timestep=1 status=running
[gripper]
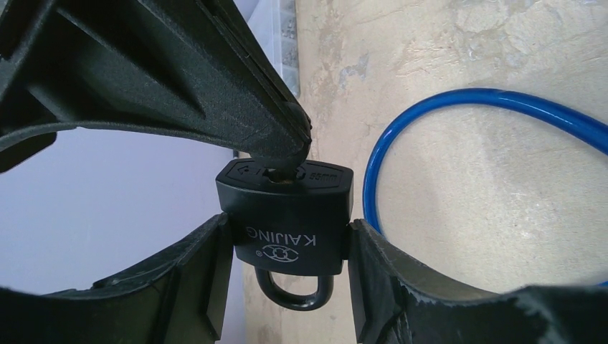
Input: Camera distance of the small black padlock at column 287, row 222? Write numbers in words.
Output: Twelve centimetres
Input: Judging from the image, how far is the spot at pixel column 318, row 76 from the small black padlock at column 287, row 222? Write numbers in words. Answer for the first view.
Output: Thirty-six centimetres
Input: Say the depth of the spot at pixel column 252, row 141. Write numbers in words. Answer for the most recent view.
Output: Eleven centimetres
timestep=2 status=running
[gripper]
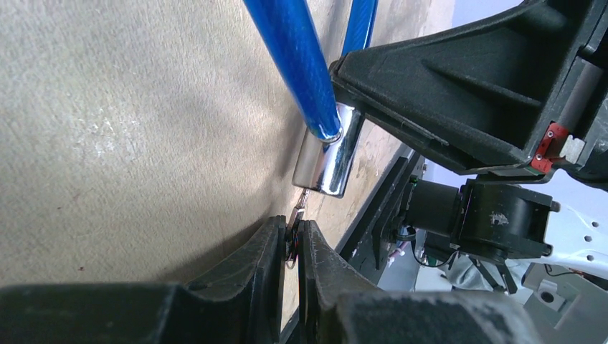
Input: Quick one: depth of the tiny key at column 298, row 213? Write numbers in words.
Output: Fifteen centimetres
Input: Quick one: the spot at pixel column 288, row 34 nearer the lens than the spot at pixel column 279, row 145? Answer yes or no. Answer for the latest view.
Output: Yes
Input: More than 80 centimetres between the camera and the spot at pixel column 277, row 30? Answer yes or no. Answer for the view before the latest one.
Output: No
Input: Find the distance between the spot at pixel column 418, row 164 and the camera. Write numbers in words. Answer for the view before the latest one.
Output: Twenty-eight centimetres
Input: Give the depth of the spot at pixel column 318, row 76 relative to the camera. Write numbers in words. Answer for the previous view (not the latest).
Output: Forty-four centimetres
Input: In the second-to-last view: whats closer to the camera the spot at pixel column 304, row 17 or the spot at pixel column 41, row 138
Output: The spot at pixel column 41, row 138
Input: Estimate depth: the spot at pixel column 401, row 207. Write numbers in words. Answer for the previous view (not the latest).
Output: Twenty-nine centimetres
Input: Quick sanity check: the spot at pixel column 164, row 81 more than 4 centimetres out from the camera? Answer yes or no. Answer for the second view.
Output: Yes
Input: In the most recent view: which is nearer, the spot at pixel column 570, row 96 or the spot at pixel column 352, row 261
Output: The spot at pixel column 570, row 96
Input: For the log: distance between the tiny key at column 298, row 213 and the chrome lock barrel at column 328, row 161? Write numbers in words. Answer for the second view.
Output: Four centimetres
